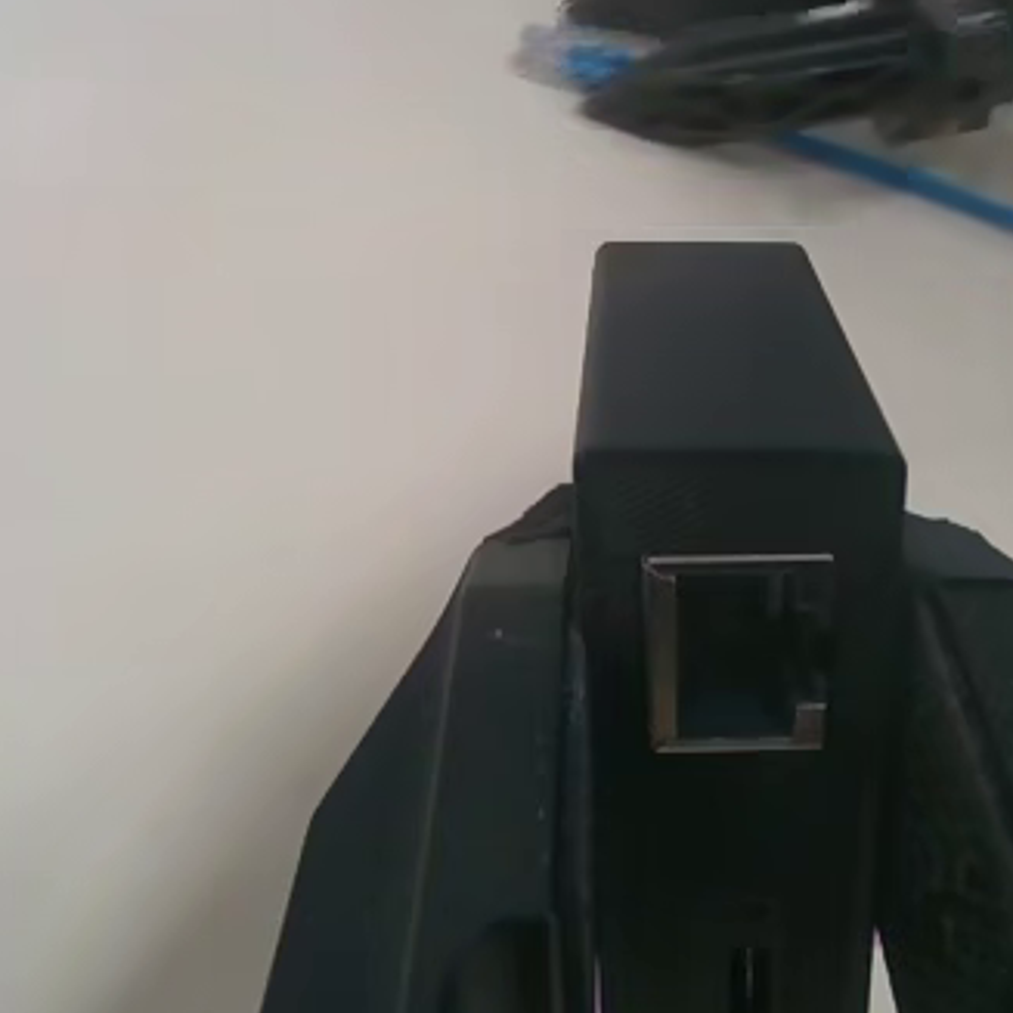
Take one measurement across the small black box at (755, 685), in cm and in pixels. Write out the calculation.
True span ≈ 1.8 cm
Edges: (589, 689), (892, 683)
Apparent span = sqrt((892 - 589)^2 + (689 - 683)^2) = 303 px
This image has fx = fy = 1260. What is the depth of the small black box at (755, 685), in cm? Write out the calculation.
Depth = focal length * true span / apparent span = 1260 * 1.8 / 303 = 7.5 cm
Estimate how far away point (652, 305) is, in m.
0.097
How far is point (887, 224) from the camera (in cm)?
30.4
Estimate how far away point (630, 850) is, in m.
0.077
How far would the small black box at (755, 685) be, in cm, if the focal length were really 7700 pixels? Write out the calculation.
Depth = focal length * true span / apparent span = 7700 * 1.8 / 303 = 45.7 cm
